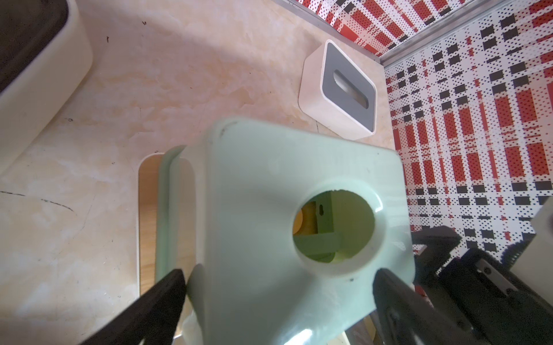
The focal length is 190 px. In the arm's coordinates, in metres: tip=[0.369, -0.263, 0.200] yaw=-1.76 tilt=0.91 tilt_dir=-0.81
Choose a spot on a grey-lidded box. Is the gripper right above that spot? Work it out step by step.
Grey-lidded box: pixel (347, 86)
Going straight down, the gripper lands at: (189, 243)
Error right in the image ≈ 0.252 m
Error up in the image ≈ 0.266 m
Image right, in the arm's axes = (cos(yaw), sin(yaw)) = (cos(-1.76), sin(-1.76)) = (-0.188, -0.982)
Image up, in the arm's axes = (-sin(yaw), cos(yaw)) = (0.982, -0.188)
Move = error right × image right + error up × image up = 0.252 × (-0.188, -0.982) + 0.266 × (0.982, -0.188) = (0.214, -0.297) m
Target = tip + move = (0.369, -0.263) + (0.214, -0.297) = (0.583, -0.560) m
Distance to move = √(0.214² + (-0.297)²) = 0.366 m
Lined up (within 0.02 m)? 0.366 ≥ 0.02, so no
